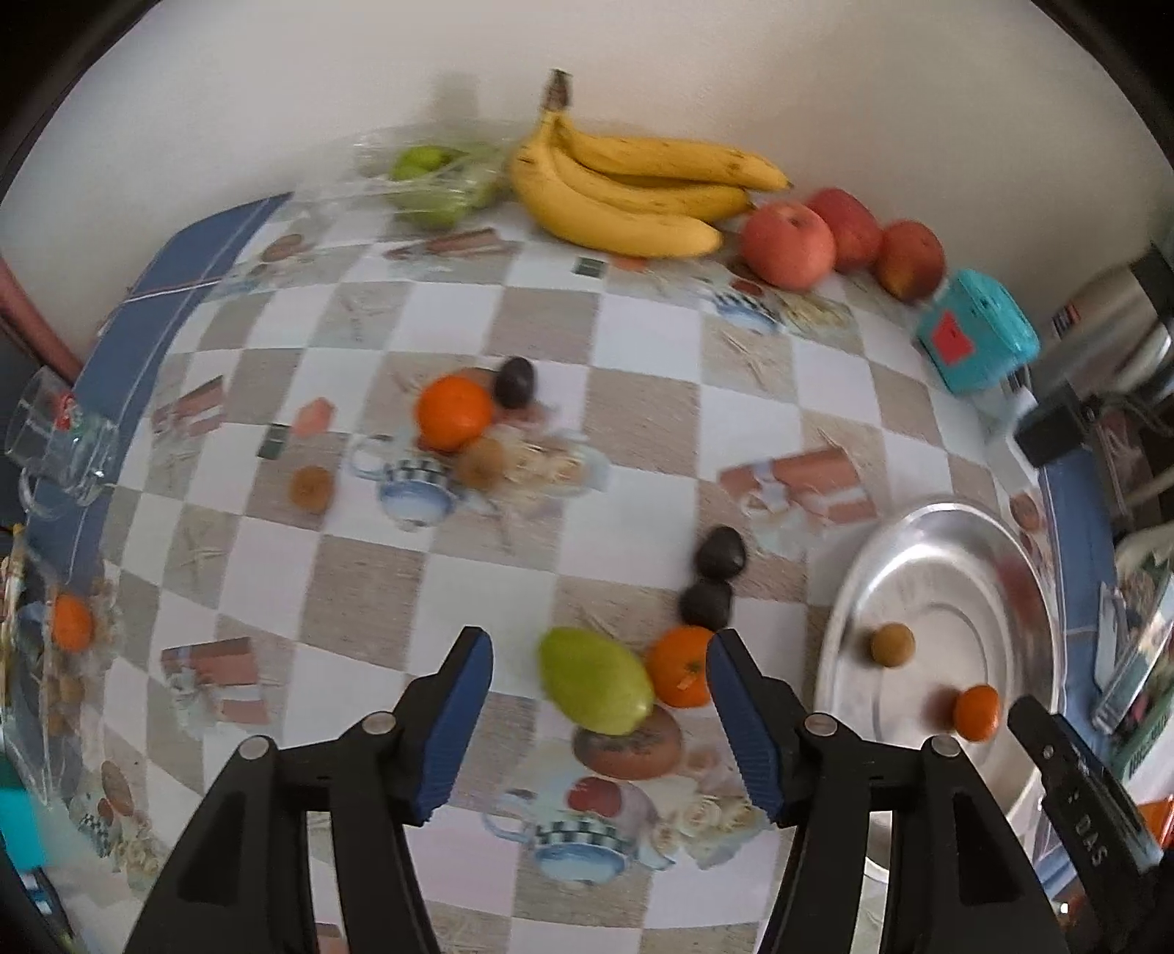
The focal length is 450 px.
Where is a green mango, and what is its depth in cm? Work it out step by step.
Pixel: (593, 677)
Endpoints: (538, 653), (651, 710)
Span in pixels = √((651 - 538)² + (710 - 653)²) = 127 px
Actual span ≈ 5.3 cm
Distance from the camera = focal length × actual span / span in pixels = 450 × 5.3 / 127 = 18.8 cm
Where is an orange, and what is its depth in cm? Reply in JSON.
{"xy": [454, 409], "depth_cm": 21.2}
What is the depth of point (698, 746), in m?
0.195
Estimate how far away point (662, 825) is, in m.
0.180
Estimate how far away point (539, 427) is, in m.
0.245
